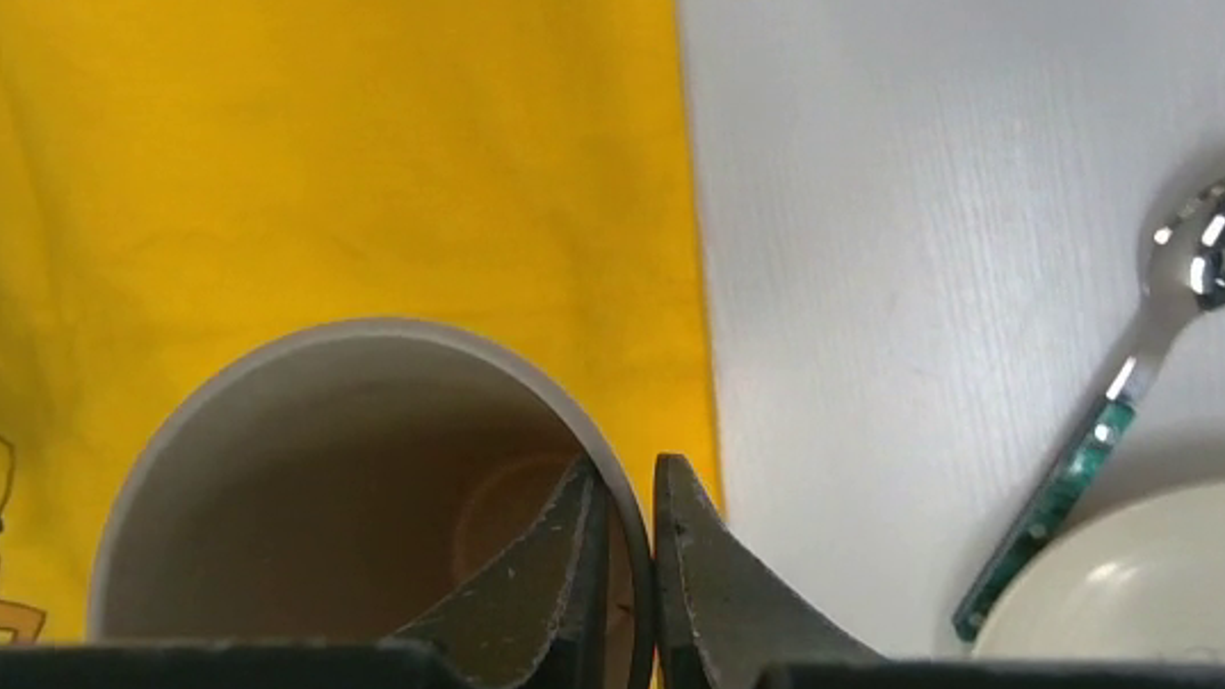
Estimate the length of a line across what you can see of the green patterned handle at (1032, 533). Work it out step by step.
Actual span ≈ 11.6 cm
Opposite edges: (963, 639), (1119, 401)
Span in the image = √((1119 - 963)² + (639 - 401)²) = 285 px
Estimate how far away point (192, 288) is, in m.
0.374
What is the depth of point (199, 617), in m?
0.151
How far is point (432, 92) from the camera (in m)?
0.338
